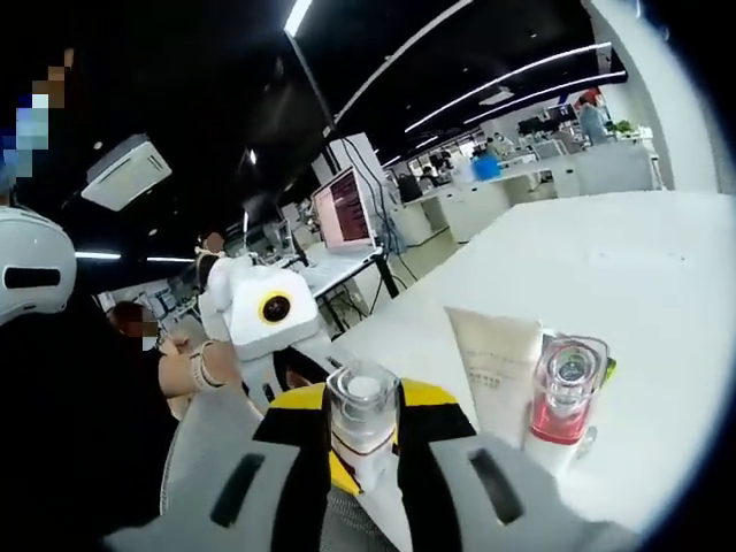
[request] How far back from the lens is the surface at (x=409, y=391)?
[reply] 95mm
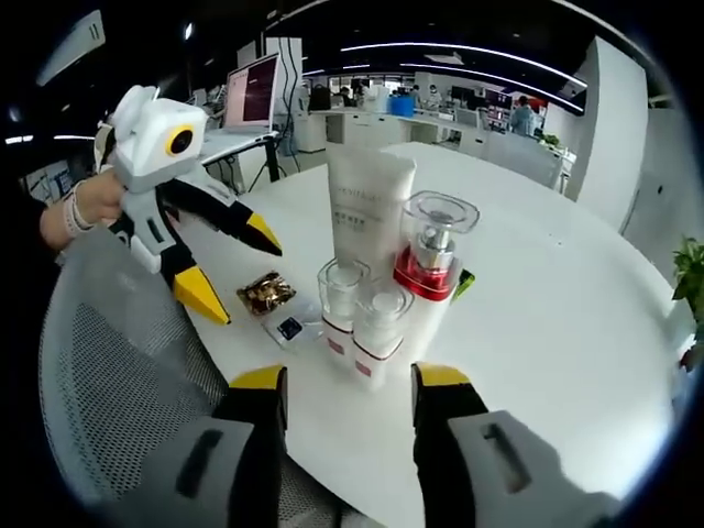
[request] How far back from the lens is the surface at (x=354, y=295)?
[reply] 135mm
